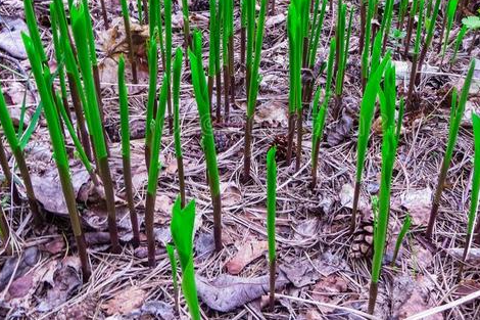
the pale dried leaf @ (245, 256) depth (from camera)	54.5 centimeters.
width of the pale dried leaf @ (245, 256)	1.6 centimeters.
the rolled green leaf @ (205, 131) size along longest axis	13.9 centimeters.
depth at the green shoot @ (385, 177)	43.3 centimeters.
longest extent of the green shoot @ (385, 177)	15.3 centimeters.
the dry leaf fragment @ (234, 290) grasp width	2.3 centimeters.
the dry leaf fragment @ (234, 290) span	6.3 centimeters.
